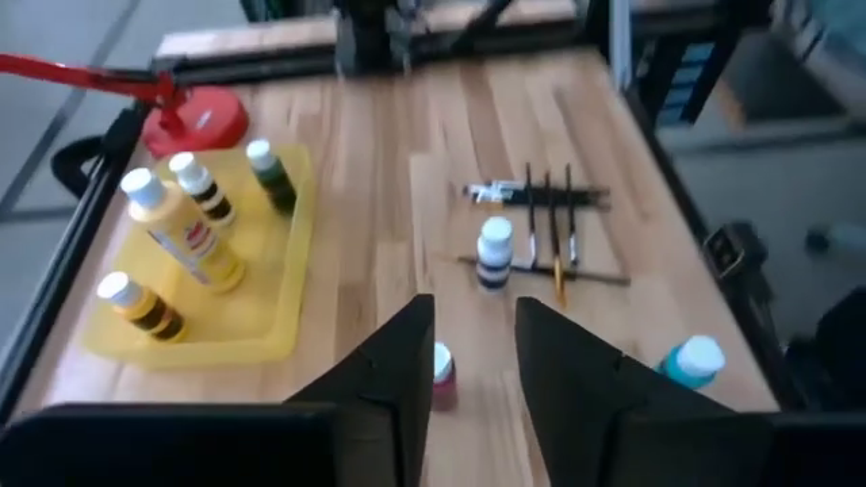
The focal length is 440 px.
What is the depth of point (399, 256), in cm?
50.8
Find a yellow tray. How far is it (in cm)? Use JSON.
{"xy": [241, 319], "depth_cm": 47.3}
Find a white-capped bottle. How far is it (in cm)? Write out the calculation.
Position in the image: (494, 238)
Edge pixels: (478, 253), (512, 253)
Size in the image = 512 − 478 = 34 px
Physical size ≈ 3.1 cm
Depth = focal length × physical size ÷ size in the image = 440 × 3.1 ÷ 34 = 40.1 cm
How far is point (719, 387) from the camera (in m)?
0.404
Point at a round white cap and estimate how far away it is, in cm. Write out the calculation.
Position in the image: (142, 187)
Edge pixels: (132, 200), (156, 176)
Size in the image = √((156 − 132)² + (200 − 176)²) = 34 px
Physical size ≈ 2.8 cm
Depth = focal length × physical size ÷ size in the image = 440 × 2.8 ÷ 34 = 36.2 cm
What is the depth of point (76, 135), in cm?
200.8
